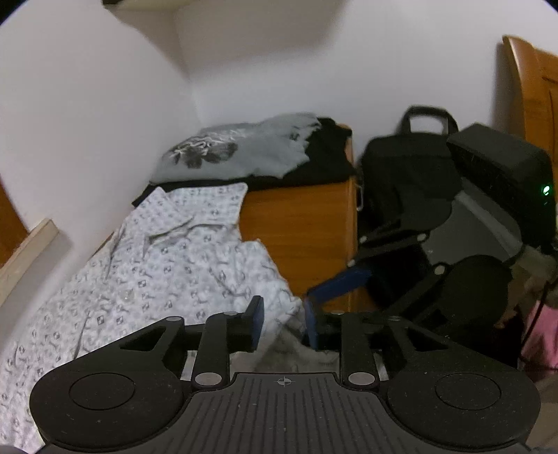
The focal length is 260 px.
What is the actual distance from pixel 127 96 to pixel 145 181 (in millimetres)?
202

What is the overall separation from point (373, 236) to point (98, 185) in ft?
1.522

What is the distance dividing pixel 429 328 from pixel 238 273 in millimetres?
175

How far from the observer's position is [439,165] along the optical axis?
0.535 meters

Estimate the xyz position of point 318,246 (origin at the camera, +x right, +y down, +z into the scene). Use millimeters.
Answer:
(37, 10, 287)

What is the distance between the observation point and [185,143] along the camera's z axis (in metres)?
0.566

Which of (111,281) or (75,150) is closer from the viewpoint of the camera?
(111,281)

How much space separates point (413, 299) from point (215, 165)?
0.423m

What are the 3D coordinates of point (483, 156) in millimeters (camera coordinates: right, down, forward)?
(106, -43, 106)

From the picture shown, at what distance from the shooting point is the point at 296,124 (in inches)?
22.03

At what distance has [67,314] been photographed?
0.241 metres

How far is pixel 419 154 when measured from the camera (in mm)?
553

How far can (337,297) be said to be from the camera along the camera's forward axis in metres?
0.222

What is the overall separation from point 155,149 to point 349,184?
445mm

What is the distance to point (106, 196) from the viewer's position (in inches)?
15.93

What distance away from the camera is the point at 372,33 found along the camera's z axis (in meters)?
0.469

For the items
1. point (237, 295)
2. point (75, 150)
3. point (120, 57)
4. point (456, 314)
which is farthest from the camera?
point (120, 57)

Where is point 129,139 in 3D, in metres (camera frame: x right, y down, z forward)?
(-0.329, -0.206, 0.451)

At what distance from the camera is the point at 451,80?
48.7 cm

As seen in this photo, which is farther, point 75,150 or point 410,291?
point 75,150

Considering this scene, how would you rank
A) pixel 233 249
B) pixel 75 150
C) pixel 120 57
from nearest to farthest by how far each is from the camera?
1. pixel 233 249
2. pixel 75 150
3. pixel 120 57

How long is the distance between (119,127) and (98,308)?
374 millimetres

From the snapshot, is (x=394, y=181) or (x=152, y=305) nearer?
(x=152, y=305)
